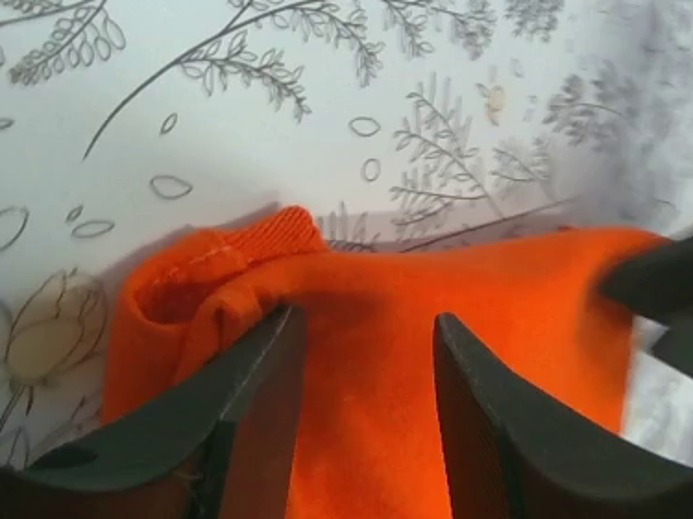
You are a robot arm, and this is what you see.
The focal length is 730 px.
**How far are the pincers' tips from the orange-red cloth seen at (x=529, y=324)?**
Roughly 8 centimetres.

